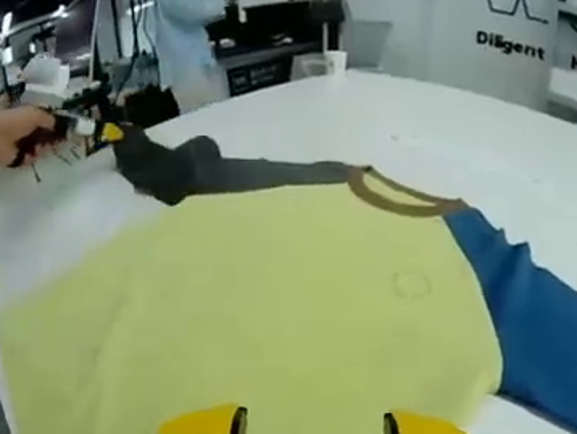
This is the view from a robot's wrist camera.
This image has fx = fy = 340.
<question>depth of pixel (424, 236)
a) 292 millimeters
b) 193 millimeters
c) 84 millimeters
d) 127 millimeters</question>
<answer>a</answer>
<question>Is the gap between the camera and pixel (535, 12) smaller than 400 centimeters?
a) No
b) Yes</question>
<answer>b</answer>
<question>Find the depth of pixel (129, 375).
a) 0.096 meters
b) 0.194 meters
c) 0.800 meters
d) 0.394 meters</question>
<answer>b</answer>
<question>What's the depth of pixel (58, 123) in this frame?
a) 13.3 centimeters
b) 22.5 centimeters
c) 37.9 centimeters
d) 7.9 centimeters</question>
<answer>c</answer>
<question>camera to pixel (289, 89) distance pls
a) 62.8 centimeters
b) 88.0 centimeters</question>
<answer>b</answer>
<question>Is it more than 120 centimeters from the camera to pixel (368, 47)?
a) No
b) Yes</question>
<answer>b</answer>
